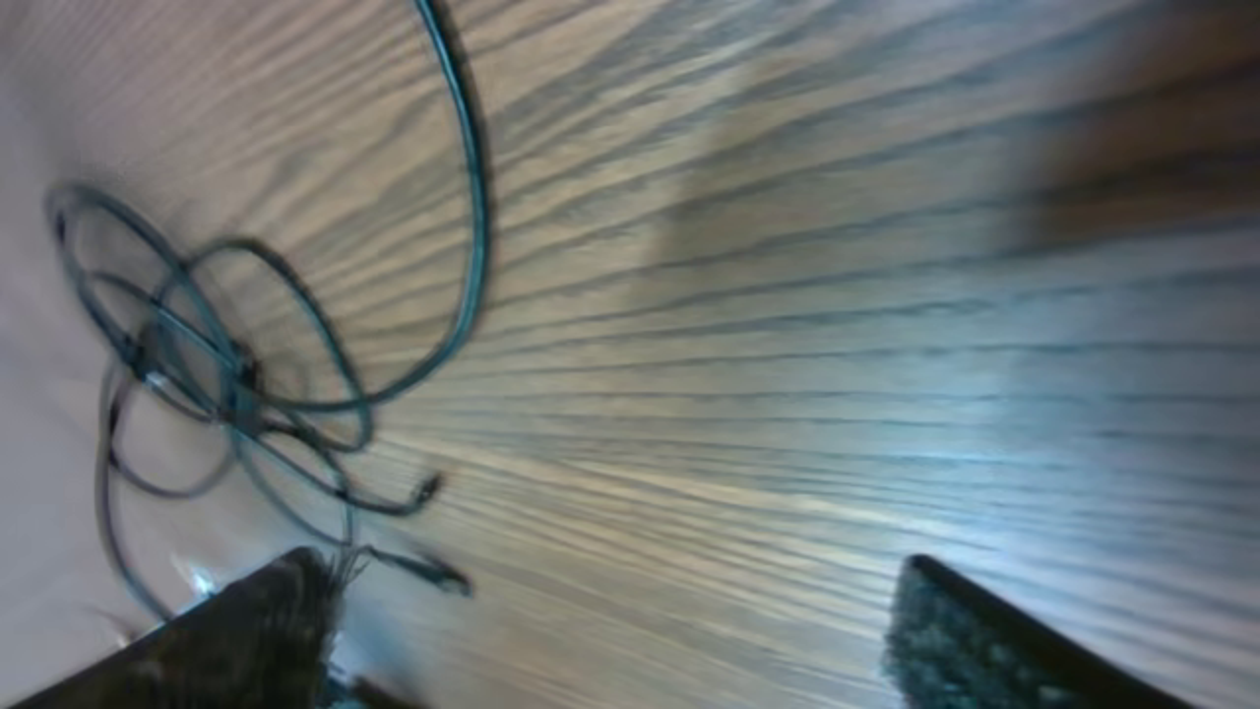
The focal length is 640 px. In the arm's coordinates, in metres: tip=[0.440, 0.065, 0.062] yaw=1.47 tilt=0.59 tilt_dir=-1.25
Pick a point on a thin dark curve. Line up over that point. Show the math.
Thin dark curve: pixel (229, 402)
Spot straight below the gripper: (786, 347)
Gap right in the picture ~ -0.317 m
Gap up in the picture ~ -0.168 m
Picture right, in the arm's axes = (cos(yaw), sin(yaw)) = (cos(1.47), sin(1.47)) = (0.101, 0.995)
Picture up, in the arm's axes = (-sin(yaw), cos(yaw)) = (-0.995, 0.101)
Move = gap right * picture right + gap up * picture up = -0.317 * (0.101, 0.995) + (-0.168) * (-0.995, 0.101) = (0.135, -0.332) m
Target = tip + move = (0.440, 0.065) + (0.135, -0.332) = (0.575, -0.267) m
Length of the move = sqrt(0.135**2 + (-0.332)**2) = 0.358 m
Already lined up (within 0.02 m)? 0.358 >= 0.02, so no
